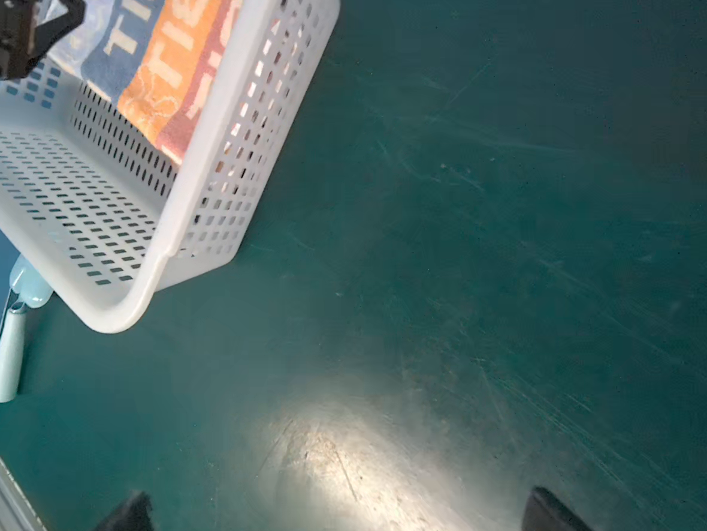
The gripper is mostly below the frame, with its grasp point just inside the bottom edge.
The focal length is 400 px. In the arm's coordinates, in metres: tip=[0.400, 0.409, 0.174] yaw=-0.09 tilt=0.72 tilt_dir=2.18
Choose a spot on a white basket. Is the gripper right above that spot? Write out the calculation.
White basket: pixel (156, 265)
Where the gripper would land: (457, 396)
Error right in the picture ≈ -0.125 m
Error up in the picture ≈ 0.068 m
Picture right, in the arm's axes = (cos(yaw), sin(yaw)) = (cos(-0.09), sin(-0.09)) = (0.996, -0.090)
Picture up, in the arm's axes = (-sin(yaw), cos(yaw)) = (0.090, 0.996)
Move = error right × picture right + error up × picture up = -0.125 × (0.996, -0.090) + 0.068 × (0.090, 0.996) = (-0.118, 0.079) m
Target = tip + move = (0.400, 0.409) + (-0.118, 0.079) = (0.282, 0.488) m
Distance to move = √((-0.118)² + 0.079²) = 0.142 m
Lined up (within 0.02 m)? 0.142 ≥ 0.02, so no
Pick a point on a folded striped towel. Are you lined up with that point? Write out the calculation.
Folded striped towel: pixel (162, 64)
Where the gripper would land: (457, 396)
Error right in the picture ≈ -0.204 m
Error up in the picture ≈ 0.222 m
Picture right, in the arm's axes = (cos(yaw), sin(yaw)) = (cos(-0.09), sin(-0.09)) = (0.996, -0.090)
Picture up, in the arm's axes = (-sin(yaw), cos(yaw)) = (0.090, 0.996)
Move = error right × picture right + error up × picture up = -0.204 × (0.996, -0.090) + 0.222 × (0.090, 0.996) = (-0.183, 0.239) m
Target = tip + move = (0.400, 0.409) + (-0.183, 0.239) = (0.217, 0.648) m
Distance to move = √((-0.183)² + 0.239²) = 0.301 m
Lined up (within 0.02 m)? 0.301 ≥ 0.02, so no
